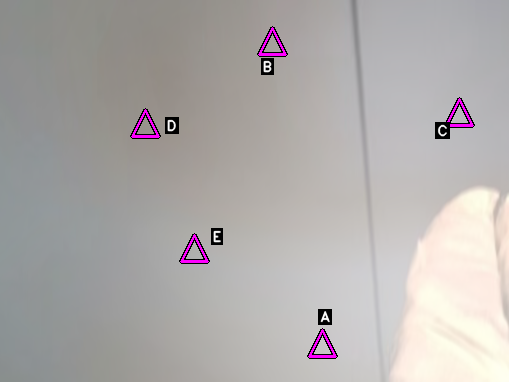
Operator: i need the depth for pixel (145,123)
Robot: 74.3 cm
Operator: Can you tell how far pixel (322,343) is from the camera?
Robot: 92.8 cm
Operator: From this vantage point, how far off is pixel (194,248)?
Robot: 84.8 cm
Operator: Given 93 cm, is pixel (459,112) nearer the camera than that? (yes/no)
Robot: Yes
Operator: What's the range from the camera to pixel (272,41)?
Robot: 66.6 cm
